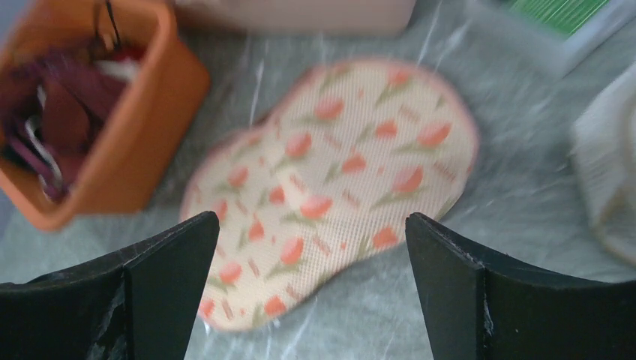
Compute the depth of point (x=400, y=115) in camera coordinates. 299 mm
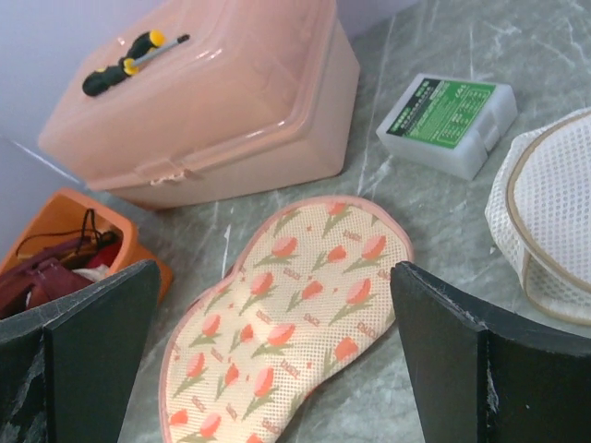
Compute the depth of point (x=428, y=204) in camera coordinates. 399 mm
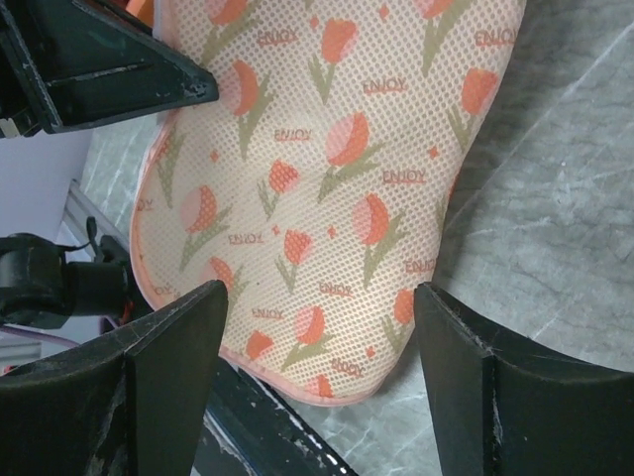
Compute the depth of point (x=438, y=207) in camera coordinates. 221 mm
